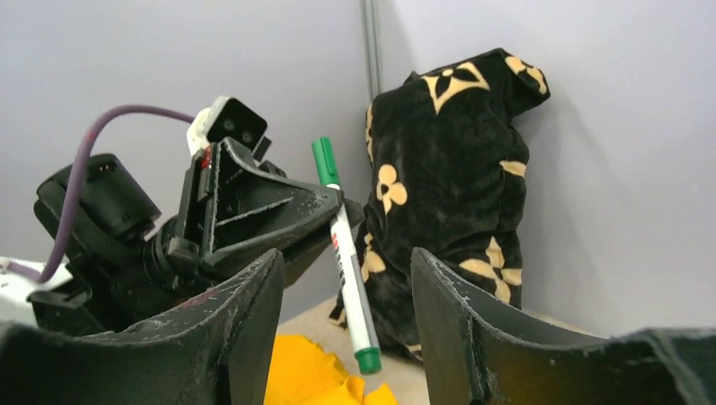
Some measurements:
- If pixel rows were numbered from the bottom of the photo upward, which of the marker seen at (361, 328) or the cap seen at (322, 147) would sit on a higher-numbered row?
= the cap
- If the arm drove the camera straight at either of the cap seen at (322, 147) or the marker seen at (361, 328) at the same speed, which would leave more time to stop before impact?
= the cap
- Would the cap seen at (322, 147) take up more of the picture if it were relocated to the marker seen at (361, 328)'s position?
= yes
